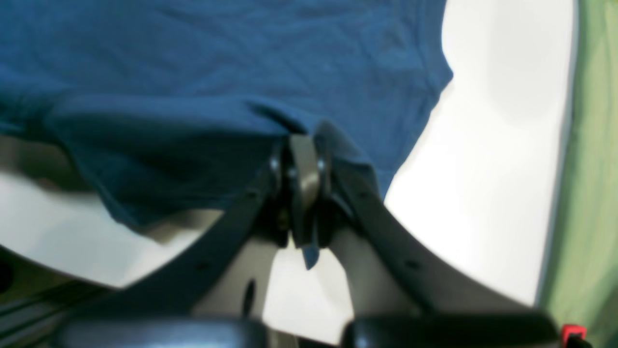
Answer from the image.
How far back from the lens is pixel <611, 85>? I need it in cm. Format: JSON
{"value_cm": 24.9}
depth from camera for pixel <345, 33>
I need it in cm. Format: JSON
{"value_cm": 22.5}
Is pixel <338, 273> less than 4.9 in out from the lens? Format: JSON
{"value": false}
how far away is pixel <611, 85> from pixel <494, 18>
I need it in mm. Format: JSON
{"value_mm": 134}
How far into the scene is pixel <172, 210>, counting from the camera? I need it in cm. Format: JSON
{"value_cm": 17.7}
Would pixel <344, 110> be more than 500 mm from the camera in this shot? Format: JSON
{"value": false}
